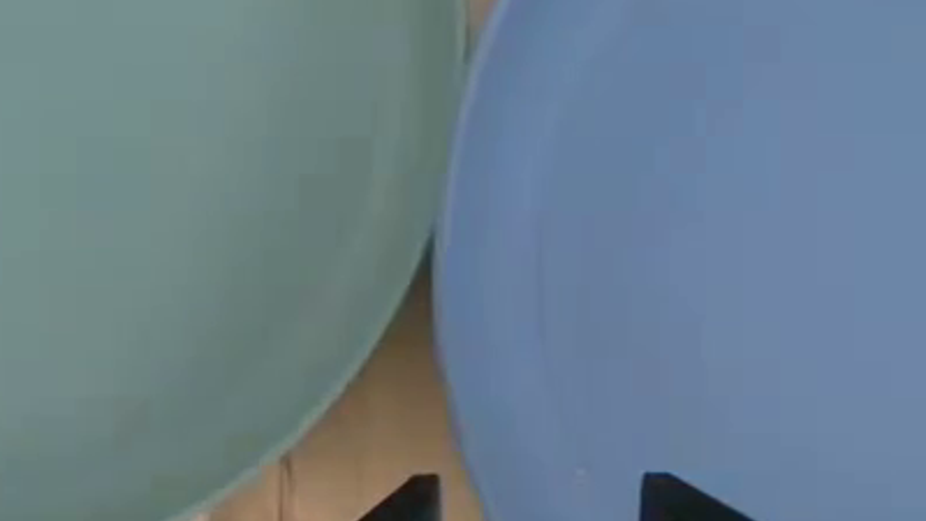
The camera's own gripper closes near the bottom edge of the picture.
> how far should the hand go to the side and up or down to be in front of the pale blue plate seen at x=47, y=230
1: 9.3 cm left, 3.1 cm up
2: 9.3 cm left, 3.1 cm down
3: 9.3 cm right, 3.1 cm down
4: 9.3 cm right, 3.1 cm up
1: 9.3 cm left, 3.1 cm up
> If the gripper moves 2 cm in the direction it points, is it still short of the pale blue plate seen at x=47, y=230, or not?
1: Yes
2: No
1: Yes
